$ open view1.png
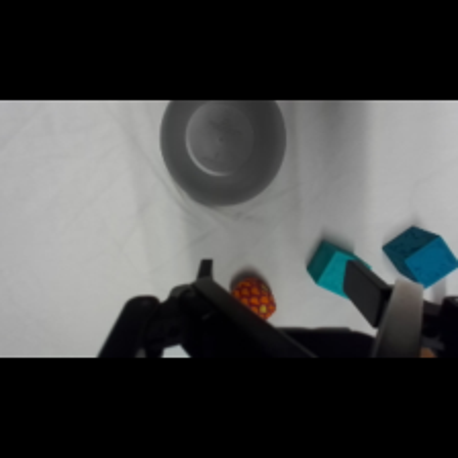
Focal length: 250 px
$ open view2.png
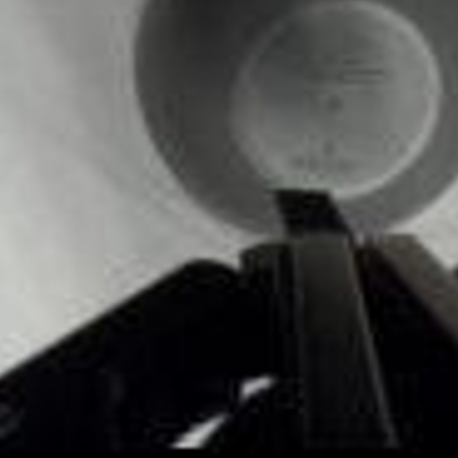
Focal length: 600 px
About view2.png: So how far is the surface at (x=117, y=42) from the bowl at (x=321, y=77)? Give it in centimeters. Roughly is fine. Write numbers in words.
eleven centimetres
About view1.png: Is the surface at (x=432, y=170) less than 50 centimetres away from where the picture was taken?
yes
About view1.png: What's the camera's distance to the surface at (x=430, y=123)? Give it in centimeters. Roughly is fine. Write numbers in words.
thirty-three centimetres
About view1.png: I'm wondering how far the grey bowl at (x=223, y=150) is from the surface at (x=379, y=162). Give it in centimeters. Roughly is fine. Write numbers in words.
twenty-two centimetres
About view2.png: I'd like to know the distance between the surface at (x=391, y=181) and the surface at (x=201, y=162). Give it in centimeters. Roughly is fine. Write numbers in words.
eight centimetres
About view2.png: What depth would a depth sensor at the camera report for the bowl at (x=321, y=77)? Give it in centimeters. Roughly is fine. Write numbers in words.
twenty-four centimetres
